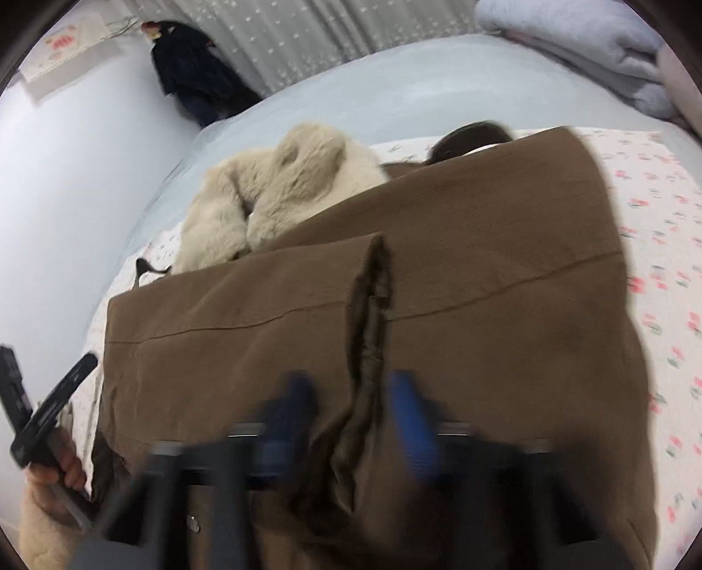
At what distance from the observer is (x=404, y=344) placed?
0.124m

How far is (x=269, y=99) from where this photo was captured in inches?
36.39

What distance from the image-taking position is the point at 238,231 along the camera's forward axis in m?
0.234

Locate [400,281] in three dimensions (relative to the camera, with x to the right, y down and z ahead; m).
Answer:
(0.026, -0.002, 0.142)

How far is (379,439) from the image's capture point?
9.6cm

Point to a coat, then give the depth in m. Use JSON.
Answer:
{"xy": [365, 350], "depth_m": 0.121}

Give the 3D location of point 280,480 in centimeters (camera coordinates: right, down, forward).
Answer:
(-1.9, 5.2, 5.8)

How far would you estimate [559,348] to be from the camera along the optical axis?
0.090m

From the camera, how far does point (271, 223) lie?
0.670 feet

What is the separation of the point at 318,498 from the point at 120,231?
1728 millimetres

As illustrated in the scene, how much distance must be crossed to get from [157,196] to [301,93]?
2.272 ft

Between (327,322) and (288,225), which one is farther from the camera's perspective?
(288,225)

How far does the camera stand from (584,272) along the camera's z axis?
0.308 ft

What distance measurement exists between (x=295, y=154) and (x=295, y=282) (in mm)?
152

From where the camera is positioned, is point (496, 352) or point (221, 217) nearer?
point (496, 352)

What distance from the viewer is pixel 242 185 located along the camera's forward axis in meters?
0.289

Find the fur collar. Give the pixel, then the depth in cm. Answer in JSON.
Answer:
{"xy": [282, 199], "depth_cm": 20.9}

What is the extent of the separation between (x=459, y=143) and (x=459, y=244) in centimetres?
10.0

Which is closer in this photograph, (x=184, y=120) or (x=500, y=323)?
(x=500, y=323)
